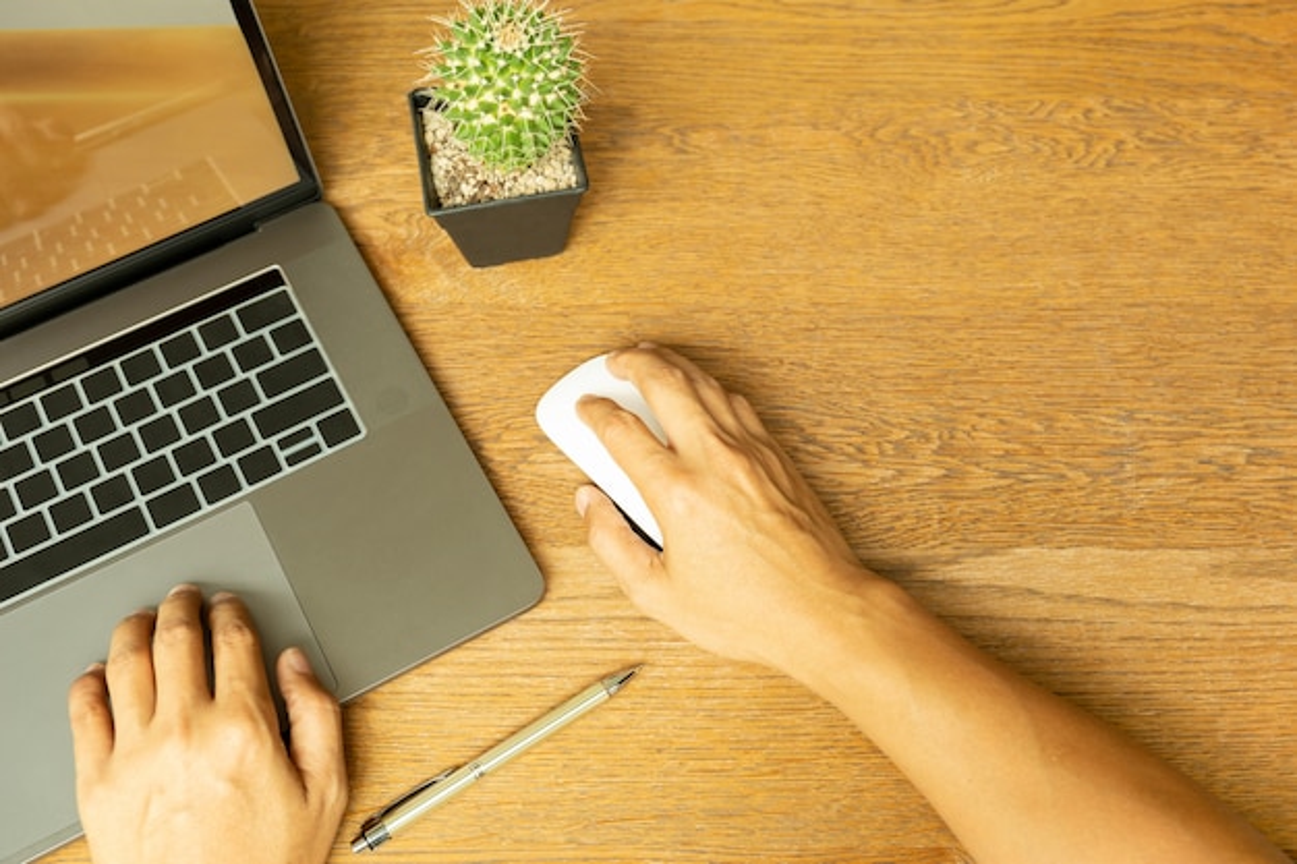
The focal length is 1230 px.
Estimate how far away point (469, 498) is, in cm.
53.4
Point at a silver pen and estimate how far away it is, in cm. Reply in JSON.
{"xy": [481, 765], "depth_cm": 51.1}
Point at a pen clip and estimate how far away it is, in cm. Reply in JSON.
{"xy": [405, 798], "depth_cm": 51.1}
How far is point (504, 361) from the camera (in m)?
0.564
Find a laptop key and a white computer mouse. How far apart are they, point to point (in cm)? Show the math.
Laptop key: at (297, 409), depth ~ 53.8 cm
White computer mouse: at (589, 442), depth ~ 54.6 cm
Difference in the image plane ~ 12.8 cm
Depth difference = 54.6 - 53.8 = 0.8 cm
Straight-line distance = sqrt(difference in the image plane**2 + depth difference**2) = sqrt(12.8**2 + 0.8**2) = 12.8 cm
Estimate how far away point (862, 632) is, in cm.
51.8
